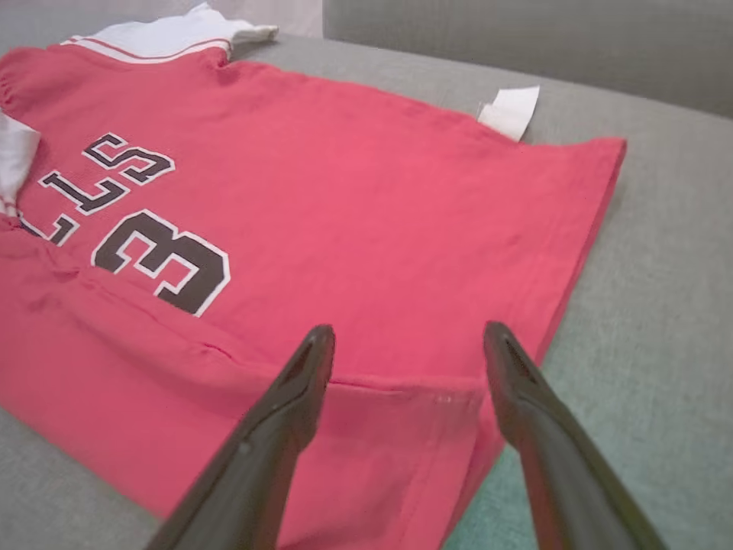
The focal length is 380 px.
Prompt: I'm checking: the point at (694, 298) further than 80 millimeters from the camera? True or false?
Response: True

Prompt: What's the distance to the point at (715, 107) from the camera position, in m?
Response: 0.322 meters

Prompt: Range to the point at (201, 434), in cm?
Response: 15.3 centimeters

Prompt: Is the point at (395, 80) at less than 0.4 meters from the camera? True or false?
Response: True

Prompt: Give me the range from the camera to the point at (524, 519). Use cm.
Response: 12.3 centimeters

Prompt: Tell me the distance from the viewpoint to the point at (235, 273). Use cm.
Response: 18.7 centimeters

